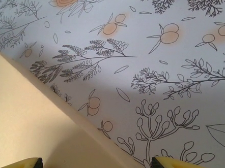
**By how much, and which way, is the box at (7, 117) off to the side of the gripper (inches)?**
From here, 2.2 inches left.

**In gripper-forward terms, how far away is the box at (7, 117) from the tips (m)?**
About 0.035 meters, forward only.

